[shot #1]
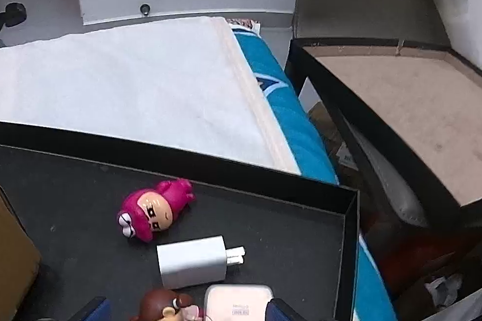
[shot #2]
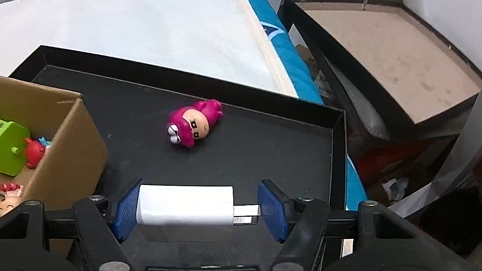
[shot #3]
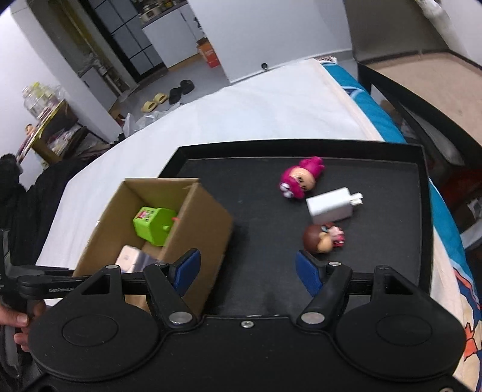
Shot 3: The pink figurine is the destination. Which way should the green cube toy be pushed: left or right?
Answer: Right
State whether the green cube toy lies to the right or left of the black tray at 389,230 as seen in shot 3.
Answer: Left
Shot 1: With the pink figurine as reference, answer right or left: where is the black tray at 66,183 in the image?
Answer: Left
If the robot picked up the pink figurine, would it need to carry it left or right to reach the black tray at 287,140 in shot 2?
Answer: Right
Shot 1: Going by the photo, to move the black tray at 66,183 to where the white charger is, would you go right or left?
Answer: Right
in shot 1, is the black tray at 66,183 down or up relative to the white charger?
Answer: Up
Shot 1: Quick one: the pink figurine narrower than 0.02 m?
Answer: No
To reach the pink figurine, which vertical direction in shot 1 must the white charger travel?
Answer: Up
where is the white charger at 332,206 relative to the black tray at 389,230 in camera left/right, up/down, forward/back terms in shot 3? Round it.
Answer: Left 0.07 m, up 0.03 m and forward 0.01 m
